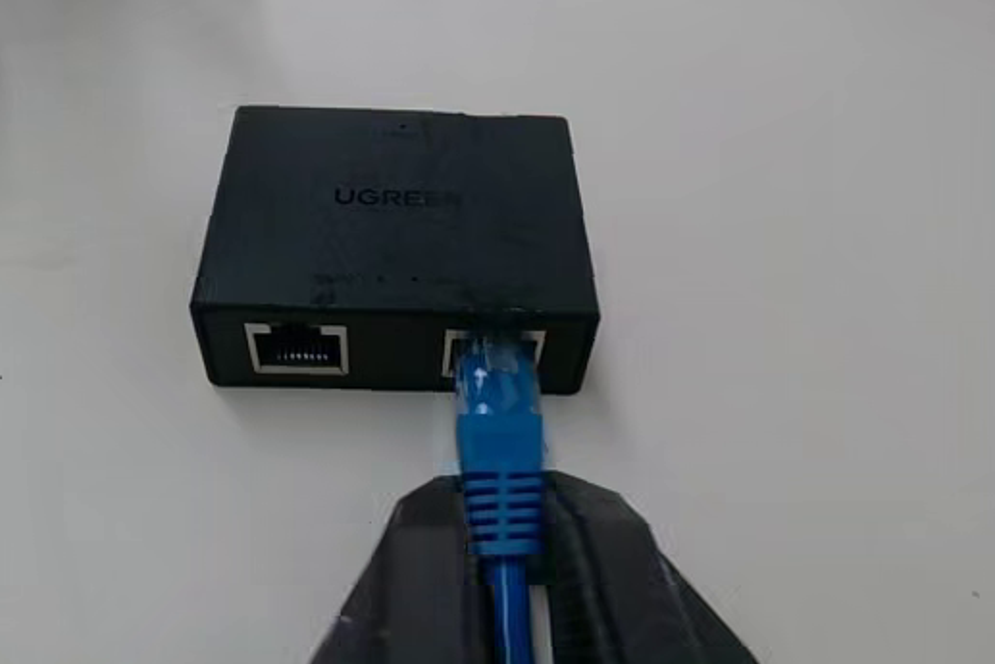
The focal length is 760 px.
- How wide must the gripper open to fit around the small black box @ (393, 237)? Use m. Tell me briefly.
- The small black box @ (393, 237) has a width of 0.054 m.
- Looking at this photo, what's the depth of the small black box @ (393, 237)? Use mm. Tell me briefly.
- Relative to the camera, the small black box @ (393, 237) sits at a depth of 108 mm.
